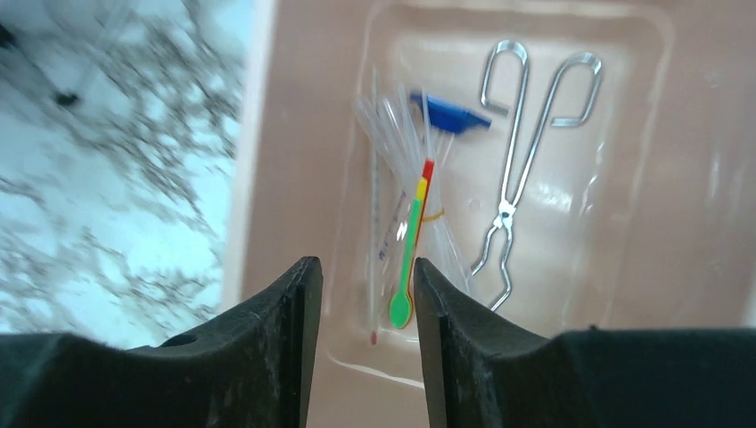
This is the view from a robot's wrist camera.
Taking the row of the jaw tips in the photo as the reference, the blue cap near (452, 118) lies above it.
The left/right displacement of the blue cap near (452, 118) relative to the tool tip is 51 millimetres right.
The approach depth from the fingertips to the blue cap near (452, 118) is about 122 millimetres.
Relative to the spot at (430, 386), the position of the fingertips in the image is higher.
